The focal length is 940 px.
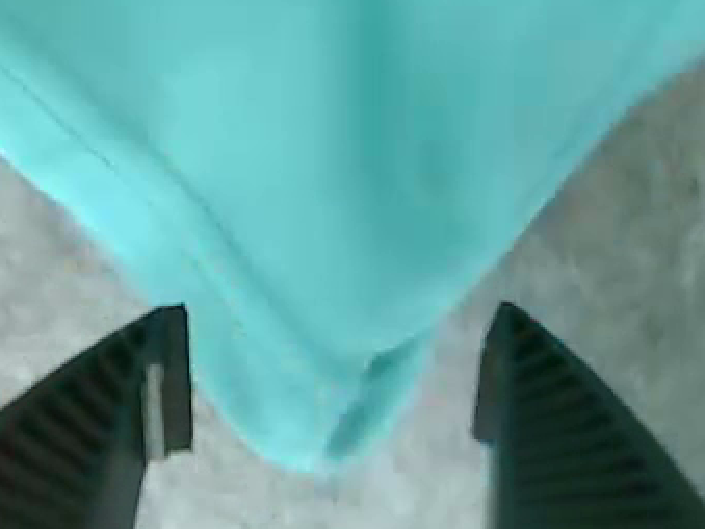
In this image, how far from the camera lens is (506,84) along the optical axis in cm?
16.5

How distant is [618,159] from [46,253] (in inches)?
4.30

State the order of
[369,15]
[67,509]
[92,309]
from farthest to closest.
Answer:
[92,309] > [369,15] > [67,509]

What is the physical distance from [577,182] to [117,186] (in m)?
0.086

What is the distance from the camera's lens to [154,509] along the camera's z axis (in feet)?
0.683

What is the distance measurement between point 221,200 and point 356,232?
25 mm

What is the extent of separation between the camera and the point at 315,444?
0.641ft

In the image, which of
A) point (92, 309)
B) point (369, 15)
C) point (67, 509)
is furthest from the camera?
point (92, 309)

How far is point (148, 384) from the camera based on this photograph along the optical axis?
118 mm

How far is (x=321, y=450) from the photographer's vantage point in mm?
197

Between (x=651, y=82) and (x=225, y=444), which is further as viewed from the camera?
(x=225, y=444)

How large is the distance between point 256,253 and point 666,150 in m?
0.078

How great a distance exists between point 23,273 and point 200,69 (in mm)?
55

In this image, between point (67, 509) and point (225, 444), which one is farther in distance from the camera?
point (225, 444)

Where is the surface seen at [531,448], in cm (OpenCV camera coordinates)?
(1.9, 2.0, 10.7)

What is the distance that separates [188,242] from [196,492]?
66 mm

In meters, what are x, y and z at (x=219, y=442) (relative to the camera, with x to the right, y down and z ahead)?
(-0.028, 0.038, 0.202)

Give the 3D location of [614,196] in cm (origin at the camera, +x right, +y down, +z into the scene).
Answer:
(4.9, -1.3, 18.5)

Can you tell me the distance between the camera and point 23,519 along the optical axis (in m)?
0.092

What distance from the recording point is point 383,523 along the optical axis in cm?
21.7

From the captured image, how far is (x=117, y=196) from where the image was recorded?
0.165m

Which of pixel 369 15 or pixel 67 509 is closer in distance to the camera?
pixel 67 509

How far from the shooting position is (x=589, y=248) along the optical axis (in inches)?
7.47
